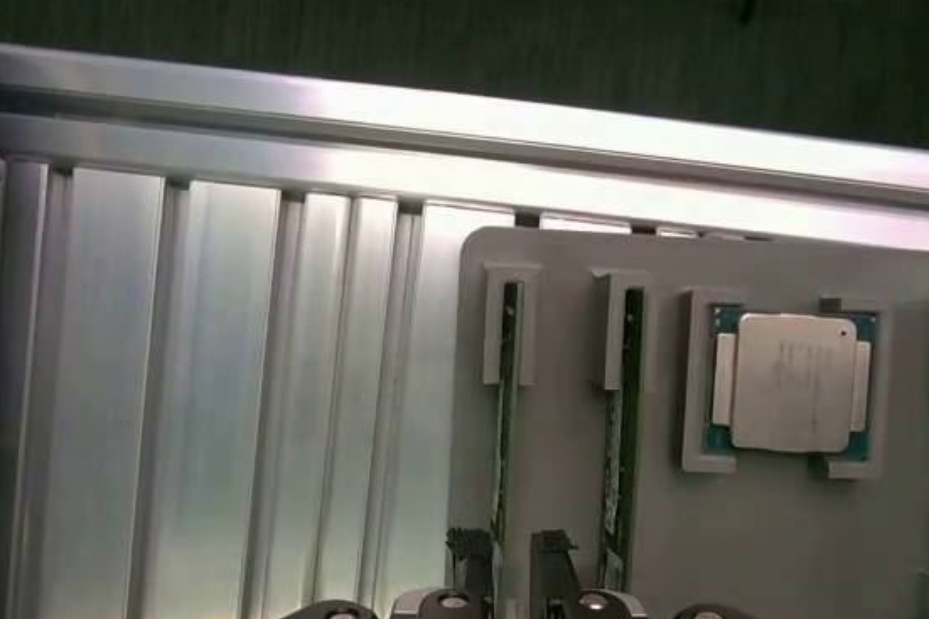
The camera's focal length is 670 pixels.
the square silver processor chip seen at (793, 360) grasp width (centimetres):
3.7
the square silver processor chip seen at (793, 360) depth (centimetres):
20.6
